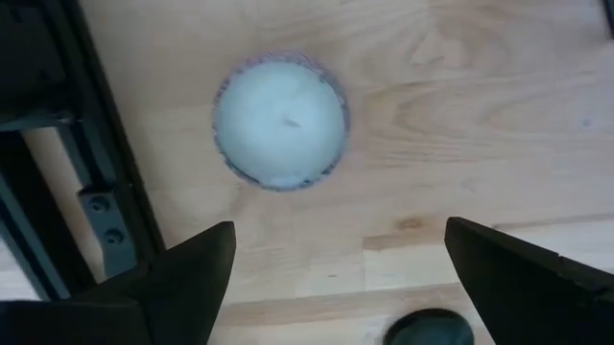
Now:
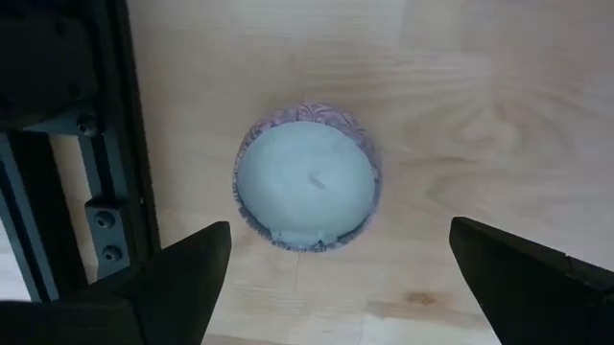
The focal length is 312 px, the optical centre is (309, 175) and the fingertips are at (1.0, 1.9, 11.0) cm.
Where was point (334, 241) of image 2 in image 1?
[318, 176]
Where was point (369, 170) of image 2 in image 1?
[335, 98]
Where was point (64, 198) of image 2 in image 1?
[52, 197]
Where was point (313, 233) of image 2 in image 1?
[298, 173]
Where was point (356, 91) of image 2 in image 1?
[311, 35]
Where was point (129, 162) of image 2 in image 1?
[110, 145]
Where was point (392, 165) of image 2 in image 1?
[358, 98]
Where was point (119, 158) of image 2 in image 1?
[100, 142]
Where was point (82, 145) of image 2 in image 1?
[61, 135]
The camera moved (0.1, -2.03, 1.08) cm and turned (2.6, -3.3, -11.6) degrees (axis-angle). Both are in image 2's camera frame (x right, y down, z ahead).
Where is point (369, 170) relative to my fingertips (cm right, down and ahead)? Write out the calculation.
In image 1: (335, 98)
Lens distortion: small
With the camera's turn undone = (335, 98) rotated by (-2.6, 3.3, 11.6) degrees = (366, 121)
Disparity in y = 121 - 170 = -49 px
Pixels from centre = 121 - 175 = -54 px
Depth = (focal length · move down - pixels from centre · move ahead) / disparity = (312 · (-2.03) - (-54) · 1.08) / (-49) = (-633.36 - (-58.32)) / (-49) = -575.04 / (-49) = 11.7 cm
Right of the camera = (x - centre x) · depth / focal length = (369 - 309) · 11.7 / 312 = 2.2 cm
Down from the camera = (y - centre y) · depth / focal length = (170 - 175) · 11.7 / 312 = -0.2 cm
Offset = (right, down, depth) - fingertips = (2.2, -0.2, 11.7) - (1.0, 1.9, 11.0) = (1.2, -2.1, 0.7) cm
Between the fingers? maybe
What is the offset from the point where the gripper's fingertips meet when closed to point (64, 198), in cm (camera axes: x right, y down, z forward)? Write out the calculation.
In image 1: (52, 197)
Lens distortion: small
With the camera's turn undone = (52, 197) rotated by (-2.6, 3.3, 11.6) degrees = (80, 162)
Disparity in y = 162 - 198 = -36 px
Pixels from centre = 162 - 175 = -13 px
Depth = (focal length · move down - pixels from centre · move ahead) / disparity = (312 · (-2.03) - (-13) · 1.08) / (-36) = (-633.36 - (-14.04)) / (-36) = -619.32 / (-36) = 17.2 cm
Right of the camera ≈ -13.7 cm
Down from the camera ≈ 1.3 cm
Offset = (right, down, depth) - fingertips = (-13.7, 1.3, 17.2) - (1.0, 1.9, 11.0) = (-14.7, -0.6, 6.2) cm
Between the fingers? no
